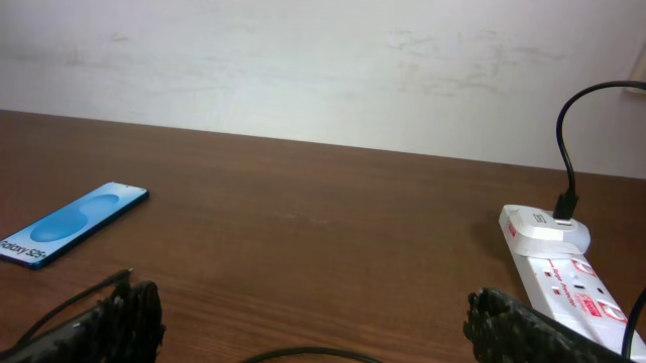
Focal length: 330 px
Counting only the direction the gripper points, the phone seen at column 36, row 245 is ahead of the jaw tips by 21.7 centimetres.
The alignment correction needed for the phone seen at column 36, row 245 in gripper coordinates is 31.0 centimetres left and 14.0 centimetres down.
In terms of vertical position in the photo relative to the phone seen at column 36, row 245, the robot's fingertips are further down.
